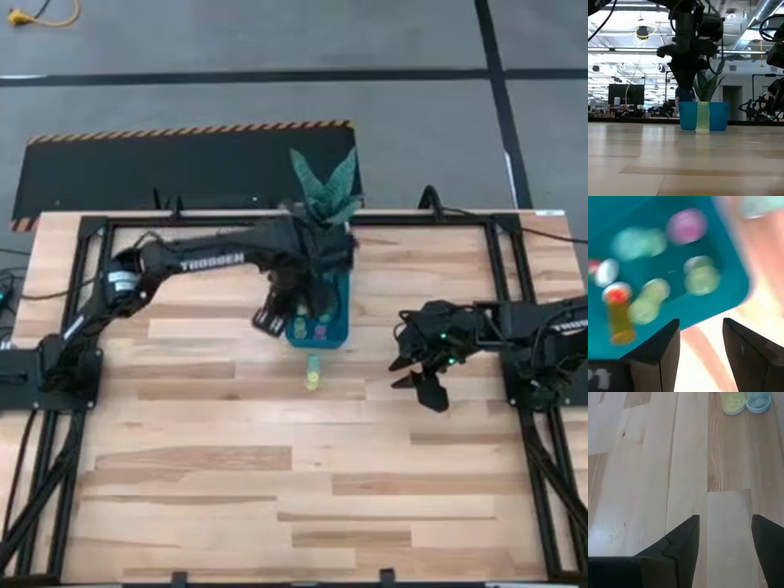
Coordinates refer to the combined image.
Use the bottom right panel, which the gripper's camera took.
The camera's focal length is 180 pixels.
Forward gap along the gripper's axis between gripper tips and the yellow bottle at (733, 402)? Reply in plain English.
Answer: Ignoring sideways offset, the yellow bottle at (733, 402) is ahead of the fingertips along the approach axis by 14 cm.
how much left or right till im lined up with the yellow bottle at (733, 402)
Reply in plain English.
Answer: The side offset from the fingertips to the yellow bottle at (733, 402) works out to 2 cm right.
